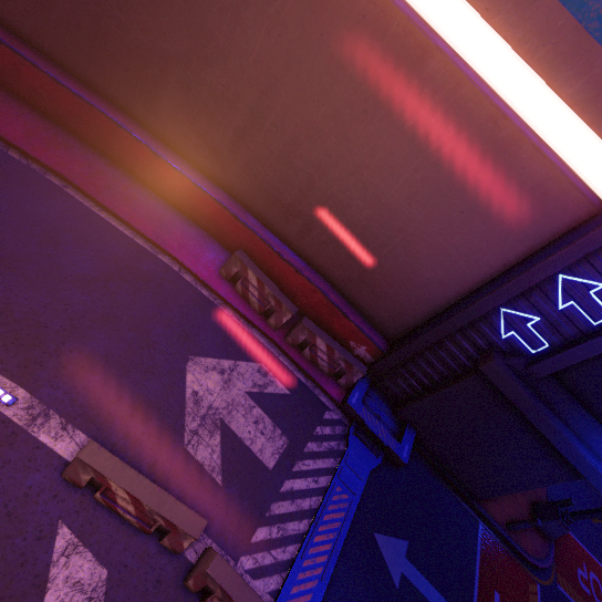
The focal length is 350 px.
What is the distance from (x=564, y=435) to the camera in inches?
346

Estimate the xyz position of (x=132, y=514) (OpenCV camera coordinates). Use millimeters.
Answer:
(-2910, 3666, 6362)

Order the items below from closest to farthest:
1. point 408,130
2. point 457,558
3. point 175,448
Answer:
point 175,448 < point 408,130 < point 457,558

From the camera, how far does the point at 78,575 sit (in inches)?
229

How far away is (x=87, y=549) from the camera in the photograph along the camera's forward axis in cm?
604

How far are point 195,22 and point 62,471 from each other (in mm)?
9888

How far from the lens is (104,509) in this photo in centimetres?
642

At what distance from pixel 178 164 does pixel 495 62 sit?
8313mm

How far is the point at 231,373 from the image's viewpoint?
9249mm

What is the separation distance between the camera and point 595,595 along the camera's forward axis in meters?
12.7

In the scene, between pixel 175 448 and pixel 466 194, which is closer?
pixel 175 448

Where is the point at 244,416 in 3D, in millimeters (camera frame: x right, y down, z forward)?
(-1378, 2797, 8805)

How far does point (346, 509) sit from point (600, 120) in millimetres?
9940

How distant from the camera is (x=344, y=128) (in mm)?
8557

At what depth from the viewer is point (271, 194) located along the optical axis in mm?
10303

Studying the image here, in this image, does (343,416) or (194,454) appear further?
(343,416)

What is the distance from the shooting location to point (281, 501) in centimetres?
824

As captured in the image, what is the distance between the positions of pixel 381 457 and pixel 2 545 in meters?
8.37

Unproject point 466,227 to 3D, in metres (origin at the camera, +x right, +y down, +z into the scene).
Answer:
(4.14, -1.85, 8.69)

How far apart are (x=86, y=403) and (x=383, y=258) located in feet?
25.9

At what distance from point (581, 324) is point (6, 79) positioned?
16.1m

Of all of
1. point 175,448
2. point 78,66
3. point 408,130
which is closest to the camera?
point 175,448

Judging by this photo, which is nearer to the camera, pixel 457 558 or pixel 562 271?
pixel 562 271
